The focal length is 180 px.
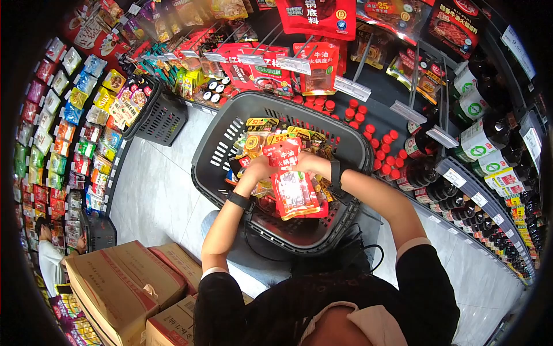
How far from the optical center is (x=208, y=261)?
323 millimetres

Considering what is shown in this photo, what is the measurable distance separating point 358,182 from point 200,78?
1.104m

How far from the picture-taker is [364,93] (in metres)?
0.325

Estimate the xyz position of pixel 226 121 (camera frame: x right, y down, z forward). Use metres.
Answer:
(-0.203, -0.195, 0.588)

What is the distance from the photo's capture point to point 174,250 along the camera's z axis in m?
0.884

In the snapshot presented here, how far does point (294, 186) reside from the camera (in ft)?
1.790

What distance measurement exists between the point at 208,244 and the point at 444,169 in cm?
66.2

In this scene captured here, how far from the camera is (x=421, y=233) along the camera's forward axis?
236mm

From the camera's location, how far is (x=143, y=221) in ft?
3.617

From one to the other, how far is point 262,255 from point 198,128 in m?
1.009

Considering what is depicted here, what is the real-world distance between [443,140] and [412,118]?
0.098m

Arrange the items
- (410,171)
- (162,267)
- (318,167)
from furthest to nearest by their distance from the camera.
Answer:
(162,267) > (410,171) > (318,167)

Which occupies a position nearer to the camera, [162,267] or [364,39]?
[364,39]

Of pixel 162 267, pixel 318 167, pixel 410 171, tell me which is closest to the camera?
pixel 318 167

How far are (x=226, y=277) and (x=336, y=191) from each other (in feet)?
1.011

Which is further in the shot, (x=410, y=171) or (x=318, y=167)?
(x=410, y=171)

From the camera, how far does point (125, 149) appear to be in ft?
4.044

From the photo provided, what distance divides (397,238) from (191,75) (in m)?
1.296

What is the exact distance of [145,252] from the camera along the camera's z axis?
669 millimetres

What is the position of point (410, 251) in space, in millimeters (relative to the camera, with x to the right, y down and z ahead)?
(203, 120, 211)

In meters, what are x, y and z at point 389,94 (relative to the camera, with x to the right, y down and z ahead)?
(0.513, -0.398, 0.680)

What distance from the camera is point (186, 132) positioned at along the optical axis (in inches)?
44.37
